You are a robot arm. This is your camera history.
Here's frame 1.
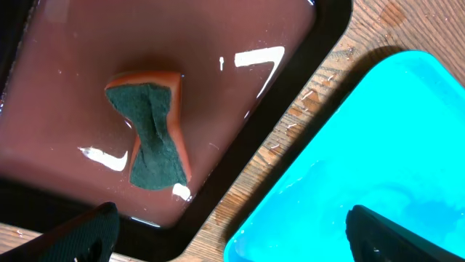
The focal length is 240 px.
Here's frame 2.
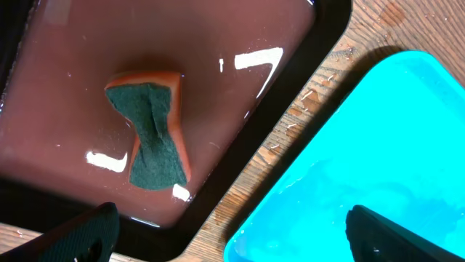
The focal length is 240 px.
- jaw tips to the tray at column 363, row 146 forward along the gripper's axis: 144 millimetres
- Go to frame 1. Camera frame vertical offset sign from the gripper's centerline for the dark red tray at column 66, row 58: up
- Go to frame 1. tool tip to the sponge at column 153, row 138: 104 millimetres
